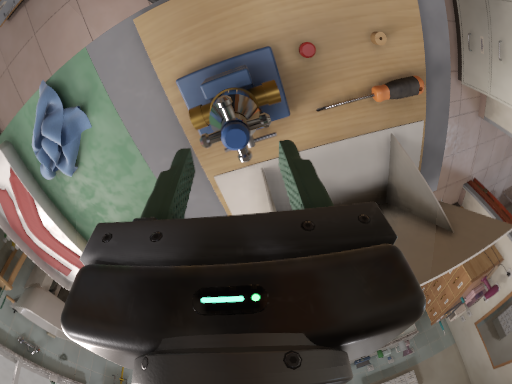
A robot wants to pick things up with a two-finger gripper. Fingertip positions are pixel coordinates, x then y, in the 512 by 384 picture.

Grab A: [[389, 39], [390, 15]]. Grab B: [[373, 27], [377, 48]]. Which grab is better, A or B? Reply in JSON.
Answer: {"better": "B", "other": "misses"}

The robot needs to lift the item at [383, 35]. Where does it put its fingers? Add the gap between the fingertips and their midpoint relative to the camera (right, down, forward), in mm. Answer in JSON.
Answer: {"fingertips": [[376, 25], [377, 50]], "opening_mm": 42, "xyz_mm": [186, -236, 265]}

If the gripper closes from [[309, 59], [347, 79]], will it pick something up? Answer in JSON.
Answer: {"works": false, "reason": "finger_hits_object"}

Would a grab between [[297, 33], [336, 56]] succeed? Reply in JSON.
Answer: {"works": false, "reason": "slips"}

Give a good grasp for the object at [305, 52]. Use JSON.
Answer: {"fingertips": [[304, 65], [307, 35]]}

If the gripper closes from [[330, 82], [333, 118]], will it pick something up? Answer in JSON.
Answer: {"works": false, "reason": "off_balance"}

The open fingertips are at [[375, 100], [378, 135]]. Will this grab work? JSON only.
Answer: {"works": false, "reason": "finger_hits_object"}

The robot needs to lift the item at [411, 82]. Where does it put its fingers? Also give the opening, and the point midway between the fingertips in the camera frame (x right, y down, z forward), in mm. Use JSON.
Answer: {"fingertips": [[381, 71], [390, 108]], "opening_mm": 68, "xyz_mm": [216, -168, 314]}

